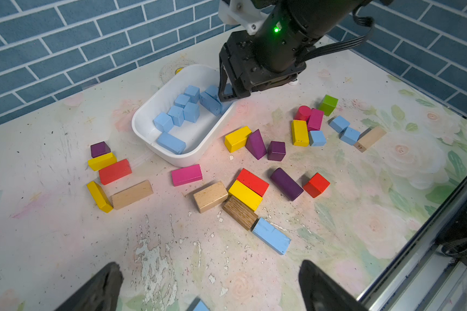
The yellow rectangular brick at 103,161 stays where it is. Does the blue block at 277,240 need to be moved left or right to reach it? left
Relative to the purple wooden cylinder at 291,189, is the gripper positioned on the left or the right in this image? left
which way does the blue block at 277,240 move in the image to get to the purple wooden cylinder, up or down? up
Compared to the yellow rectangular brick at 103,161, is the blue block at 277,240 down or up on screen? down
